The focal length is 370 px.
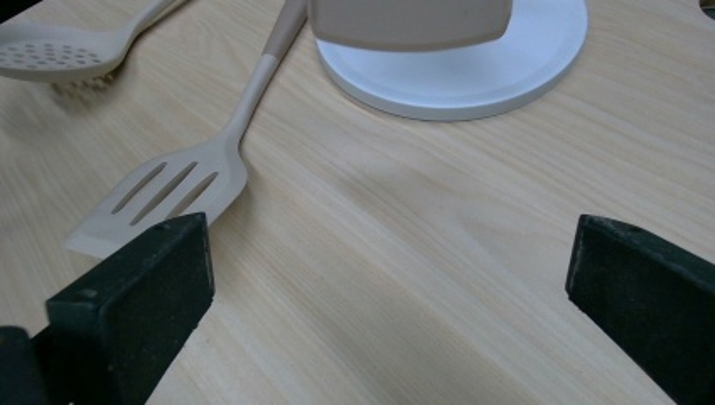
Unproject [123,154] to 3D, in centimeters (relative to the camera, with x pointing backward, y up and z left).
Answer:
(-27.4, 3.6, 17.5)

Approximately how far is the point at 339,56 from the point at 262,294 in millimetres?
185

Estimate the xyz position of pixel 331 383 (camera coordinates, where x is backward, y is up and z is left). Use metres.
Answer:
(-0.181, -0.090, 0.013)

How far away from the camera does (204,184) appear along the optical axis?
0.719 feet

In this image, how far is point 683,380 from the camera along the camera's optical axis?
6.5 cm

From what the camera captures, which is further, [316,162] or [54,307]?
[316,162]

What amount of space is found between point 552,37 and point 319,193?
0.665ft

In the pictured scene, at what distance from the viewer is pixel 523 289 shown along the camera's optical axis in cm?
19.3

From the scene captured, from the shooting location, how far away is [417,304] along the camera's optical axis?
196 mm

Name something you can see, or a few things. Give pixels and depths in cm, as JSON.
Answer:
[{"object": "perforated spoon", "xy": [59, 54], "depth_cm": 31.2}]

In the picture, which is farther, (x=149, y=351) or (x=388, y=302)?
(x=388, y=302)

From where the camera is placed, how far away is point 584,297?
0.284 ft

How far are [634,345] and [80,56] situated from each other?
416 millimetres

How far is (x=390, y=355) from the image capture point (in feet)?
0.607

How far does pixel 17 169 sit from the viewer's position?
0.921 feet

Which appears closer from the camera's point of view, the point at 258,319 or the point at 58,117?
the point at 258,319

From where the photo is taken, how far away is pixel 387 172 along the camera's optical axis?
23.8cm

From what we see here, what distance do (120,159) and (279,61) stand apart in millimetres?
142
